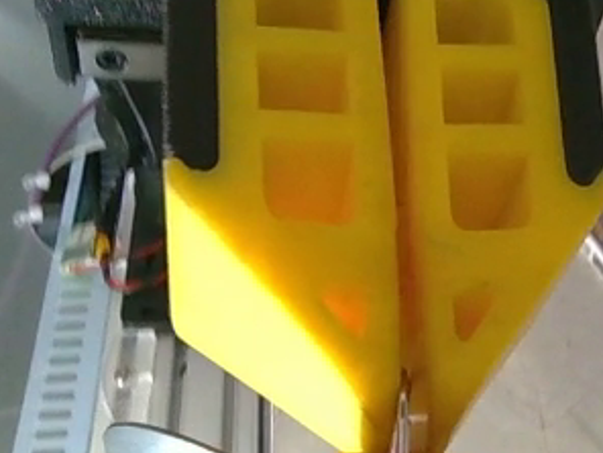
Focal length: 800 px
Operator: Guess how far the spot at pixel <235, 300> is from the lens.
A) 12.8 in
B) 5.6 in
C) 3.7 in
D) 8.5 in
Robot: C
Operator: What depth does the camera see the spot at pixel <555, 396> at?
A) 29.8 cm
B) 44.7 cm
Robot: B
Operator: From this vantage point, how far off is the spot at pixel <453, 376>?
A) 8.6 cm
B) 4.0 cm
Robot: A
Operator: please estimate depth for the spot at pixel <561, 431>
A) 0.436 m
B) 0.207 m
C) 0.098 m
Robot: A
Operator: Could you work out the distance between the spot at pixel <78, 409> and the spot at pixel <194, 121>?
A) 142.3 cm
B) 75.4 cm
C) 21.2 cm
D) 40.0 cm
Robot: D
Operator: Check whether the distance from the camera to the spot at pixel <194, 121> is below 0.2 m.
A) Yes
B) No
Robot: A
